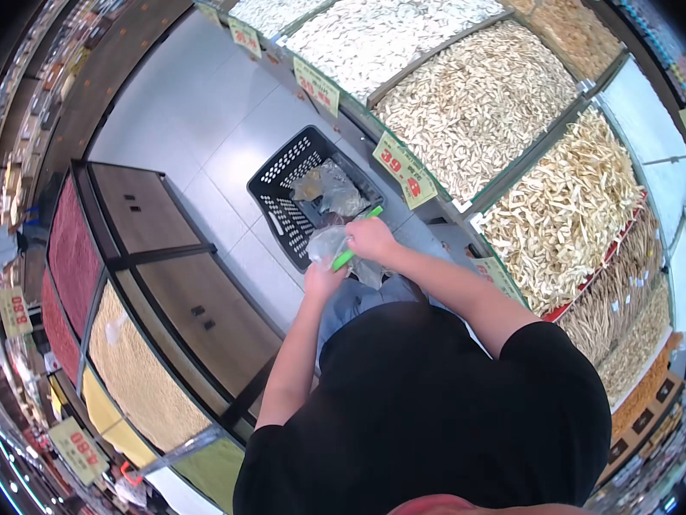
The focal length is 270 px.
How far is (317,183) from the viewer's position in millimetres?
1306

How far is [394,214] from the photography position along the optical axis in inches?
55.30

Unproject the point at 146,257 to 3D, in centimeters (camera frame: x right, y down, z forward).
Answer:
(-91.3, -1.2, 97.9)

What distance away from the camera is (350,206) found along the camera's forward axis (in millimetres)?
1294

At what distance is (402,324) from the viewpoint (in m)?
0.51

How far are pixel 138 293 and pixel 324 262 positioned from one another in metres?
0.80

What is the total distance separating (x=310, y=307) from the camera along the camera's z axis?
0.54 meters

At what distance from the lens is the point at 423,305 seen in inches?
20.59

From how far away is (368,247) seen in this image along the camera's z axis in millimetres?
578

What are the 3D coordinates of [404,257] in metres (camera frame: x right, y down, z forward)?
(0.124, 0.000, 0.529)

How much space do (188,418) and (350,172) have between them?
134.4 cm

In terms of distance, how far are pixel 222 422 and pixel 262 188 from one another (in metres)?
0.93

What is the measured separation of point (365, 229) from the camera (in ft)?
1.97

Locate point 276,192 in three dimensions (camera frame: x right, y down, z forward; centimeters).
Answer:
(-31.7, -31.3, 122.1)

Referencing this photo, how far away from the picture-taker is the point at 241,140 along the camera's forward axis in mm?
1566

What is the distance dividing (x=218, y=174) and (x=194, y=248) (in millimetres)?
569

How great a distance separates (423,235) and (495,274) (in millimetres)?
790
